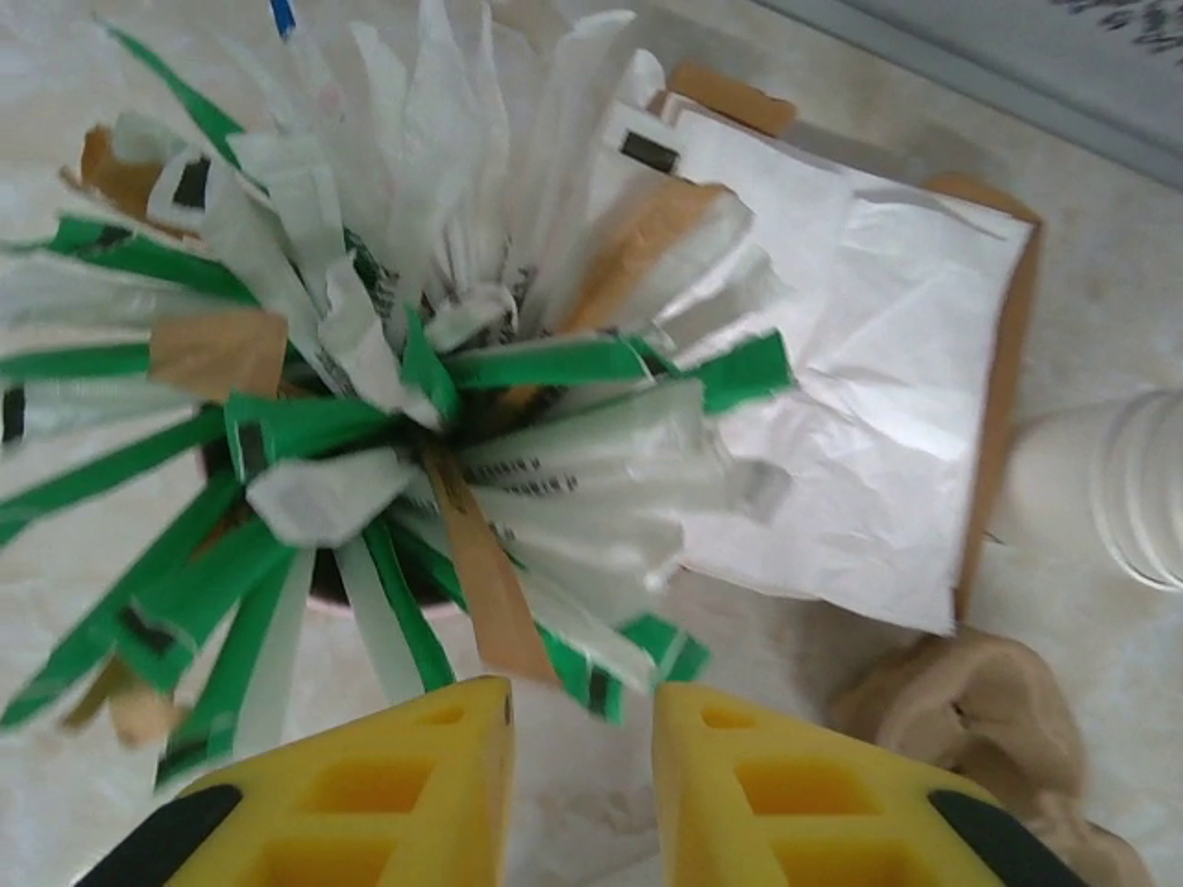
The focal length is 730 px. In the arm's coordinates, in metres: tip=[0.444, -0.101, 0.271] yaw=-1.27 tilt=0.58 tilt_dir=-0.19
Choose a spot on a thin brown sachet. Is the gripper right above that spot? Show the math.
Thin brown sachet: at (511, 647)
Spot straight below the gripper: (519, 649)
Offset right in the image: about -0.001 m
Offset up in the image: about -0.001 m
Image right, in the arm's axes = (cos(yaw), sin(yaw)) = (cos(-1.27), sin(-1.27)) = (0.296, -0.955)
Image up, in the arm's axes = (-sin(yaw), cos(yaw)) = (0.955, 0.296)
Move = offset right * image right + offset up * image up = -0.001 * (0.296, -0.955) + (-0.001) * (0.955, 0.296) = (-0.001, 0.001) m
Goal = tip + move = (0.444, -0.101) + (-0.001, 0.001) = (0.443, -0.100) m
Length of the move = sqrt((-0.001)^2 + 0.001^2) = 0.001 m
Lined up (within 0.02 m)? 0.001 < 0.02, so yes
